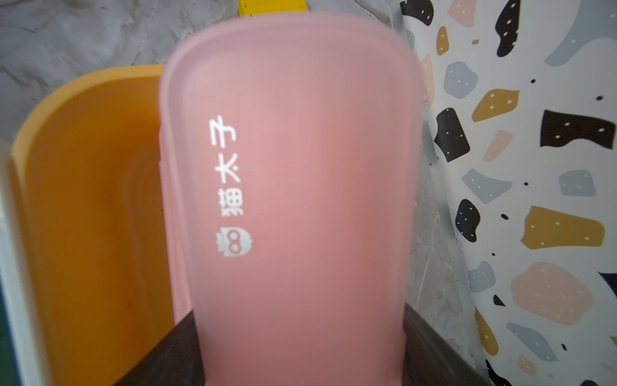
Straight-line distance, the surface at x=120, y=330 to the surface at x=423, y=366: 146 mm.
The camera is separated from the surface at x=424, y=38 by 265 mm.
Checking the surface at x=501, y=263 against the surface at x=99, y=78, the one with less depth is the surface at x=99, y=78.
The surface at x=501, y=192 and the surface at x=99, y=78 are 335 mm apart.
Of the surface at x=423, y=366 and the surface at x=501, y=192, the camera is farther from the surface at x=501, y=192.
